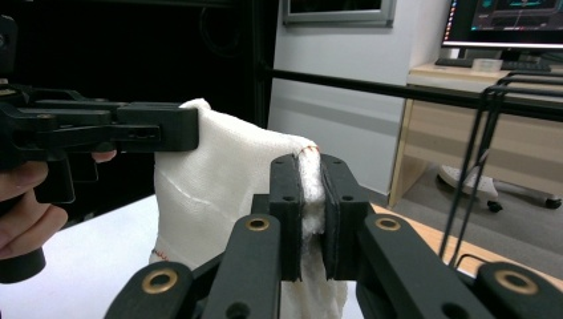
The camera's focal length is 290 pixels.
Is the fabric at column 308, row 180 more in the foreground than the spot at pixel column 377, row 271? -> no
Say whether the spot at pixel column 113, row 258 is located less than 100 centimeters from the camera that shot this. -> yes
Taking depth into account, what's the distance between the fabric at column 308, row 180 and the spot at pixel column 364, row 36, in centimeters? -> Estimated: 147.3 centimeters.
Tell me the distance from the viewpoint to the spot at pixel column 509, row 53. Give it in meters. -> About 1.460 meters.
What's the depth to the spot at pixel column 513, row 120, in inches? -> 44.9 inches.
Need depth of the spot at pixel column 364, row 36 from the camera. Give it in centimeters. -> Somewhere near 138.4 centimeters.
